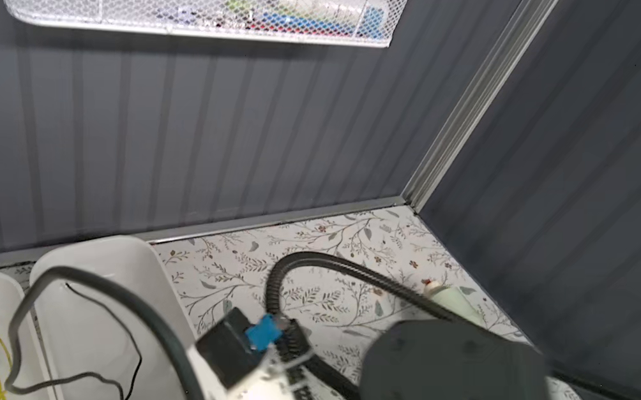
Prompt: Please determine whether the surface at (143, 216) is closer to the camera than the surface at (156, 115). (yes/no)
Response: No.

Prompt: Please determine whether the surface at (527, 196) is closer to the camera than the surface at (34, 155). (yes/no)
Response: No.

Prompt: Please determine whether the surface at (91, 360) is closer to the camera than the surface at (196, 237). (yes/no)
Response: Yes.

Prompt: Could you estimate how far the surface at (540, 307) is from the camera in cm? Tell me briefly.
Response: Somewhere near 85.7 centimeters.

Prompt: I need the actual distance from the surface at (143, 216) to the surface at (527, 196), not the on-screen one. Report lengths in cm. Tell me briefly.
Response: Looks like 66.5 centimeters.

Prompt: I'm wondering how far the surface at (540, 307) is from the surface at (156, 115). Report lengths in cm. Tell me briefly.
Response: About 72.5 centimeters, straight-line.

